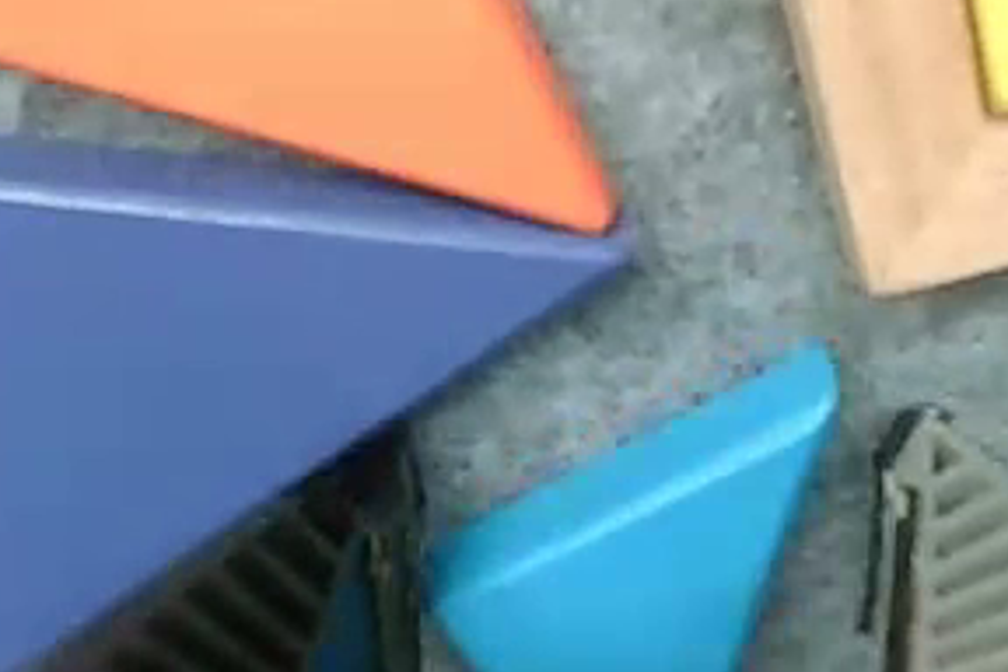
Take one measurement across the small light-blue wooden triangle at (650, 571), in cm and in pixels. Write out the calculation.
Actual span ≈ 2.1 cm
Edge pixels: (492, 510), (762, 615)
Apparent span = √((762 − 492)² + (615 − 510)²) = 290 px
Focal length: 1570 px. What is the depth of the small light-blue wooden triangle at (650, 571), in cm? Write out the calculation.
Distance = focal length × actual span / apparent span = 1570 × 2.1 / 290 = 11.4 cm
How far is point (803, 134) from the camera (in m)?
0.108
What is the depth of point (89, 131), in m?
0.108
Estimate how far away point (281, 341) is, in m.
0.104
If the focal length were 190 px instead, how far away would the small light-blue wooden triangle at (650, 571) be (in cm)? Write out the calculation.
Distance = focal length × actual span / apparent span = 190 × 2.1 / 290 = 1.4 cm
